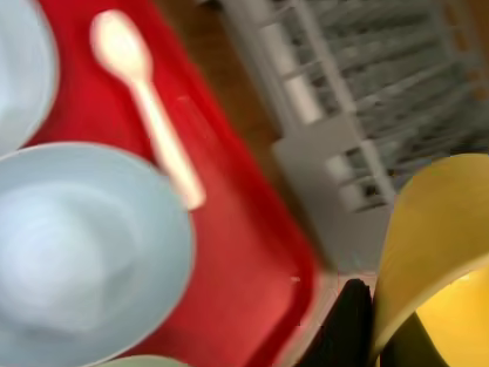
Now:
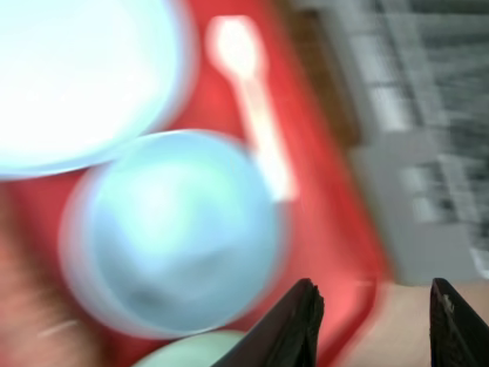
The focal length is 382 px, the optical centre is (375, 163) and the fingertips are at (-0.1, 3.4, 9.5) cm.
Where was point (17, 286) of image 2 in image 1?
out of view
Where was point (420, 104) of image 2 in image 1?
[338, 92]
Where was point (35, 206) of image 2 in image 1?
out of view
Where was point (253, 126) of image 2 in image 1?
[153, 130]
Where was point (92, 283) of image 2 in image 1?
out of view
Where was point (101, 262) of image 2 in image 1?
out of view
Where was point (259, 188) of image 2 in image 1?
[166, 197]
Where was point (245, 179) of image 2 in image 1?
[147, 191]
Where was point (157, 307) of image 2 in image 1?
[52, 342]
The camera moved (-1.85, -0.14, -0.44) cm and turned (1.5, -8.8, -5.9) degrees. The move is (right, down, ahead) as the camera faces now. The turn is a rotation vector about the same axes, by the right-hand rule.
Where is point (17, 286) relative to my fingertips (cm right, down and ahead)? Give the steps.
In image 1: out of view, so can't triangulate
Estimated depth ≈ 20.0 cm
Right of the camera ≈ -19.0 cm
Down from the camera ≈ 6.5 cm
From the fingertips = (right, down, depth) - fingertips = (-19.0, 6.5, 20.0) - (-0.1, 3.4, 9.5) = (-18.9, 3.1, 10.5) cm
If I closed now, would that point be between the fingertips? no
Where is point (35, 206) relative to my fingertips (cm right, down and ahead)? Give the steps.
In image 1: out of view, so can't triangulate
Estimated depth ≈ 21.1 cm
Right of the camera ≈ -19.0 cm
Down from the camera ≈ 2.4 cm
From the fingertips = (right, down, depth) - fingertips = (-19.0, 2.4, 21.1) - (-0.1, 3.4, 9.5) = (-18.9, -1.0, 11.6) cm
If I closed now, would that point be between the fingertips? no
